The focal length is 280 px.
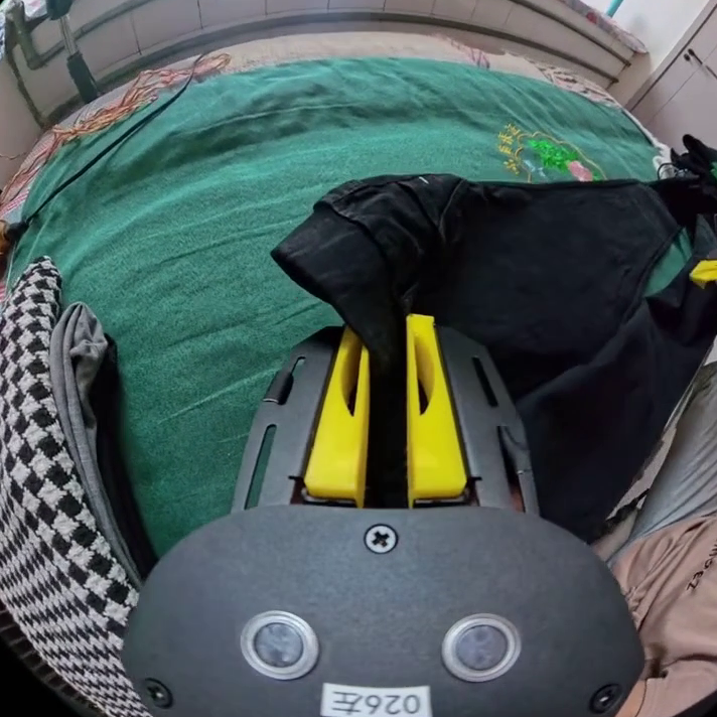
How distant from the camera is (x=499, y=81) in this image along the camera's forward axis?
0.435 m

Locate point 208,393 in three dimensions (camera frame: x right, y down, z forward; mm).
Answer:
(-158, 39, 279)

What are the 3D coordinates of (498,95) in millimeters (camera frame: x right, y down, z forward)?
(318, -612, 421)

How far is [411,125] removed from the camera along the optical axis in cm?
38.9

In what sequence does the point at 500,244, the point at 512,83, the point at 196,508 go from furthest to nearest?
the point at 512,83 > the point at 500,244 > the point at 196,508

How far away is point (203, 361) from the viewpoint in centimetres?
28.5

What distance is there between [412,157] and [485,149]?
170 mm

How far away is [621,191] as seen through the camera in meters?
0.416

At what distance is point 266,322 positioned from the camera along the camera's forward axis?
11.73 inches

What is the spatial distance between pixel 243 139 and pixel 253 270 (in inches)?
9.94

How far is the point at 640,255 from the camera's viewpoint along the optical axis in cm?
38.5

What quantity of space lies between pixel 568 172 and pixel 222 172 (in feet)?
2.196

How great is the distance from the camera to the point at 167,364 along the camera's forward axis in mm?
281

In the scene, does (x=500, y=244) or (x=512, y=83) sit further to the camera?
(x=512, y=83)

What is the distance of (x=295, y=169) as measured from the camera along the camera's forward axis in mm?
340

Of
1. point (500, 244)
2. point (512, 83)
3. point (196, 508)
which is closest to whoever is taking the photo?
point (196, 508)

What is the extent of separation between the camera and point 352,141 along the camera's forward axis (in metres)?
0.367

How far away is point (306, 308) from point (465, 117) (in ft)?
1.656

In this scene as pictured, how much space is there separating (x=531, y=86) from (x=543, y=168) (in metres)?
0.412

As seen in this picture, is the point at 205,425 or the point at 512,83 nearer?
the point at 205,425

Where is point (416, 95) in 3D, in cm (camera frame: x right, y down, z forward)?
(10.1, -50.9, 39.0)

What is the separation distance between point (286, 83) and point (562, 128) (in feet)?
2.249

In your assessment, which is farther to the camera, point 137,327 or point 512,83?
point 512,83
